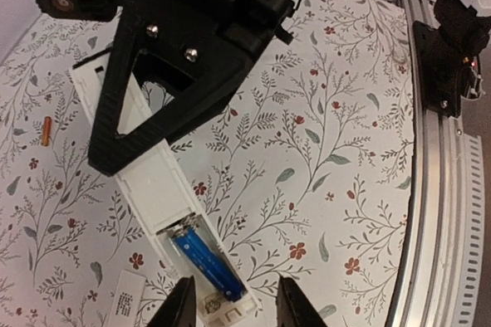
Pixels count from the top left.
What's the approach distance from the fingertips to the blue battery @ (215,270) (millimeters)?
23mm
